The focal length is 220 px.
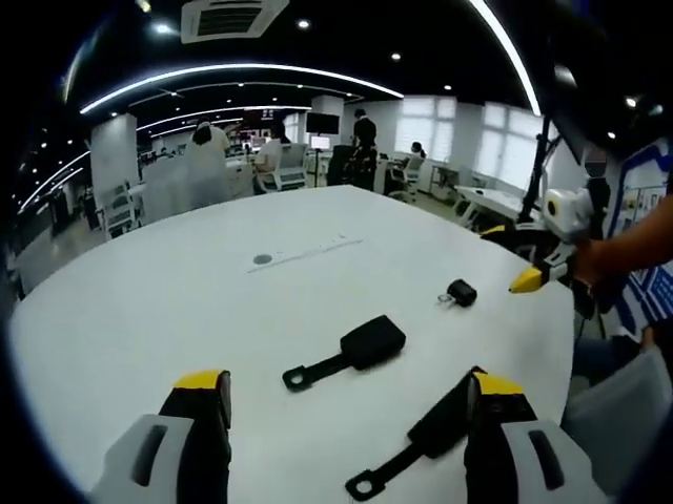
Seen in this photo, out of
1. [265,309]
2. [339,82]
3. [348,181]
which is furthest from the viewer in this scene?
[339,82]

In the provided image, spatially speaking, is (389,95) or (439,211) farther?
(389,95)

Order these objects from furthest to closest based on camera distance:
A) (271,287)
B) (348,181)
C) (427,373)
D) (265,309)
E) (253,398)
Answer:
(348,181) → (271,287) → (265,309) → (427,373) → (253,398)

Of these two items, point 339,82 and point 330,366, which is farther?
point 339,82

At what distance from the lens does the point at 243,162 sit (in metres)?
2.582

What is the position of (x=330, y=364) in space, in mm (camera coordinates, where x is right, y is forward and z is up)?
(-21, 260, -117)

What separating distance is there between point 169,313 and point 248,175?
9.404 feet

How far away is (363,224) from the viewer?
0.674 meters

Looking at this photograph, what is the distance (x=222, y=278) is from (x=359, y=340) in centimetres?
29.9

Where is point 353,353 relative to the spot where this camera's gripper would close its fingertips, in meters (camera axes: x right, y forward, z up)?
(0.004, 0.142, -0.042)

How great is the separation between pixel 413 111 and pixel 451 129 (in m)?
1.036

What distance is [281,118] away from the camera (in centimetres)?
264.8

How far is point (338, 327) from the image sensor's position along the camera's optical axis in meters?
0.319

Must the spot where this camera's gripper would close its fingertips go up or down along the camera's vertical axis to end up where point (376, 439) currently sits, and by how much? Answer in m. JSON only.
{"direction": "down", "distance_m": 0.117}

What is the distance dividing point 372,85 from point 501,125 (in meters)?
2.839

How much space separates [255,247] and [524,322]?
0.625 m

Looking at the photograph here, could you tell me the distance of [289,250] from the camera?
0.502 meters

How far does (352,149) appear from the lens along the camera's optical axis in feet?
8.345

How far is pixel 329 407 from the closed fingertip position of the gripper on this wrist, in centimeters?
13.6

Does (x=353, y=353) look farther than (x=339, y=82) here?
No

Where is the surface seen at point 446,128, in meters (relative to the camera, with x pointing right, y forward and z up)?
(1.959, 3.446, 2.827)

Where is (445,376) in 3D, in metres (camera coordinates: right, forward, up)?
(0.128, 0.249, -0.139)

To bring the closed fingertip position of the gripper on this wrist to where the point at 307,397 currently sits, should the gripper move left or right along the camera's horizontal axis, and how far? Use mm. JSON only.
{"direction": "left", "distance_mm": 49}

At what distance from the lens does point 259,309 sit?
334 millimetres

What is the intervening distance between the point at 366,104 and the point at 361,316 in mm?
6240

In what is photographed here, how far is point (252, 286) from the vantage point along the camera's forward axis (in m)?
0.382

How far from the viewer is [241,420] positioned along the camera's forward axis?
0.595ft
